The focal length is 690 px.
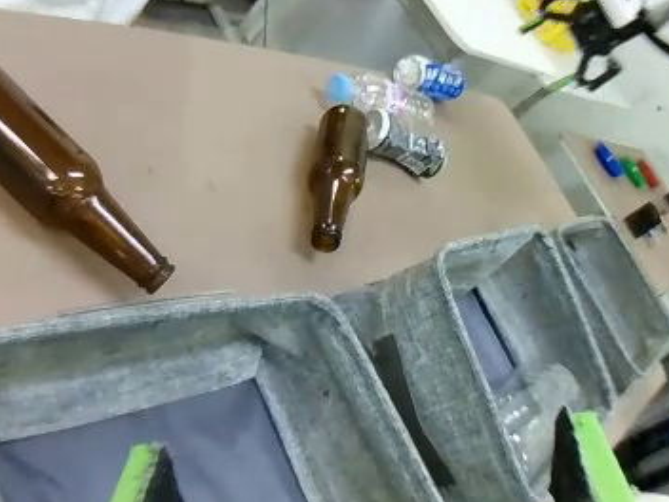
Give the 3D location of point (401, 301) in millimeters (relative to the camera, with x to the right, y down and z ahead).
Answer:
(52, 38, 523)

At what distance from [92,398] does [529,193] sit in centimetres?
85.4

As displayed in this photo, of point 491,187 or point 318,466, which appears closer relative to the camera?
point 318,466

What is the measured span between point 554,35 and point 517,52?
2.149 ft

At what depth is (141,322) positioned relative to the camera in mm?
358

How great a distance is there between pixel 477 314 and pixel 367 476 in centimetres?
31.5

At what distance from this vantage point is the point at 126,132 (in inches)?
21.08

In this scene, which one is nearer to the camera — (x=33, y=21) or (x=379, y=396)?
(x=379, y=396)

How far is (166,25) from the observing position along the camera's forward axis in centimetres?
223.0

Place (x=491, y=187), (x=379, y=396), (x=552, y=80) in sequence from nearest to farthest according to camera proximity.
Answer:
(x=379, y=396) → (x=491, y=187) → (x=552, y=80)

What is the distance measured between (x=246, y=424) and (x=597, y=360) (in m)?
0.431

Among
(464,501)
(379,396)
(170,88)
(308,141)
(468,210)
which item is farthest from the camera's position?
(468,210)

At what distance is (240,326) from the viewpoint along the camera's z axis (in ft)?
1.513

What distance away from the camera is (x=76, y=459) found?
1.178ft

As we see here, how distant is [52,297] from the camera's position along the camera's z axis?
1.348 ft

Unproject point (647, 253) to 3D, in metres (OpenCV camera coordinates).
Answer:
(0.951, 0.006, 1.950)

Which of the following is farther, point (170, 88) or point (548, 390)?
point (548, 390)

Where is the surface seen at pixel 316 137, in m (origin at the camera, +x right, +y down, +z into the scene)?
(-0.019, -0.121, 0.727)

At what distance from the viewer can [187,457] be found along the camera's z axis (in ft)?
1.355

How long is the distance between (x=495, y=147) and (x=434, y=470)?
688mm

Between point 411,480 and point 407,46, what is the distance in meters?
1.956

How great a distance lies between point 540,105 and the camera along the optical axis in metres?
3.153

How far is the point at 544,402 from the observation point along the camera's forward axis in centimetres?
72.4
